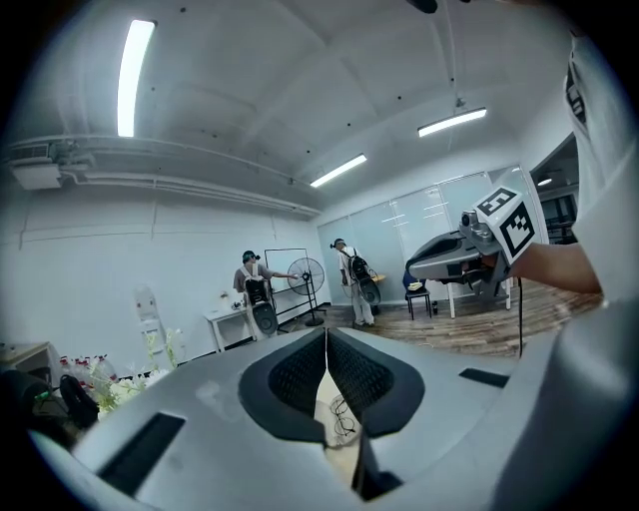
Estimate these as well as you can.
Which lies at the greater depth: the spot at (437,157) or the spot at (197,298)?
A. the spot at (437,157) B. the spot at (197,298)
A
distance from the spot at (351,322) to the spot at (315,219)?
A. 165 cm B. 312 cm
B
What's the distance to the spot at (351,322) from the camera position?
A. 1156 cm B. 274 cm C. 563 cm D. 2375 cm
B
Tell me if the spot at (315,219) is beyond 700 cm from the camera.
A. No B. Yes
A
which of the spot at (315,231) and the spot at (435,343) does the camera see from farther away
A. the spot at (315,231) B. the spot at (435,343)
A
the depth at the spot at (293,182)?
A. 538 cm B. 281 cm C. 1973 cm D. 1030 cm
B
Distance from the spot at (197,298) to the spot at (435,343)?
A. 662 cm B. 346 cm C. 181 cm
B
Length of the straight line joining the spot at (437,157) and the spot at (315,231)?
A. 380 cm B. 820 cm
A
